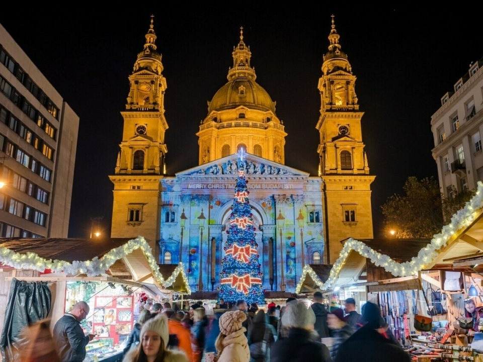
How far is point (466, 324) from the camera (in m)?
9.789
